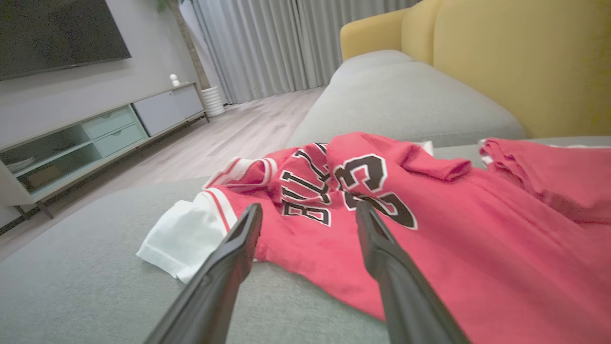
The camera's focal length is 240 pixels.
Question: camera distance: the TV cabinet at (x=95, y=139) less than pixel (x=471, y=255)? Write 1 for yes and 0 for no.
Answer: 0

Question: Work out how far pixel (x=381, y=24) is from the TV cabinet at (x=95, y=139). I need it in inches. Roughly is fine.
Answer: Approx. 103 inches.

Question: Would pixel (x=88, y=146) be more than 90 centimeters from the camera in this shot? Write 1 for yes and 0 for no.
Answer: 1

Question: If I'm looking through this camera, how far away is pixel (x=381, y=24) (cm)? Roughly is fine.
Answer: Approx. 218 centimeters.

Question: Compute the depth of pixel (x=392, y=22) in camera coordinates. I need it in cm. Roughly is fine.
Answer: Approx. 214 centimeters.

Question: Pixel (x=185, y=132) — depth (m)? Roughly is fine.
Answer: Approx. 2.76 meters.

